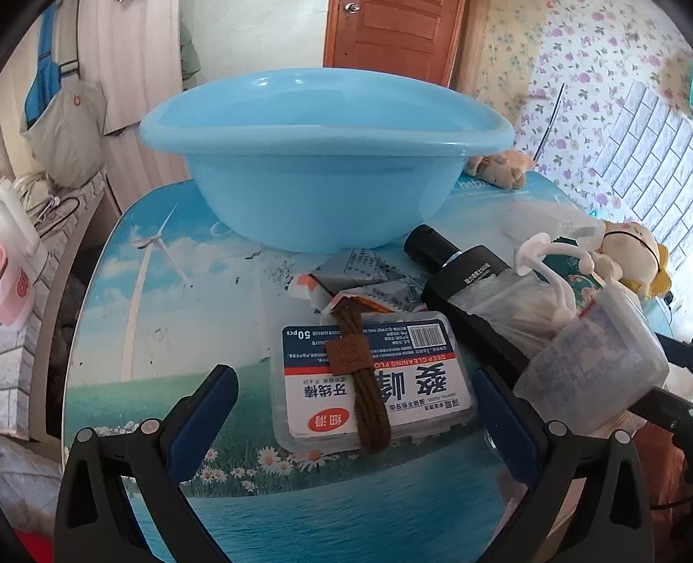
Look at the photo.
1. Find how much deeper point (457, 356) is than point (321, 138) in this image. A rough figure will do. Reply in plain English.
Around 0.03 meters deeper.
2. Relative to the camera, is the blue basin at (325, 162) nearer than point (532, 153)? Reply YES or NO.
YES
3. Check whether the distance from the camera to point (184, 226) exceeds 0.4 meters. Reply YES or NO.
NO
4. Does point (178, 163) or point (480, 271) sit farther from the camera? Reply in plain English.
Point (178, 163) is farther.
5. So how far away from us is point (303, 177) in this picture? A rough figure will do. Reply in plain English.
Looks like 0.10 meters.
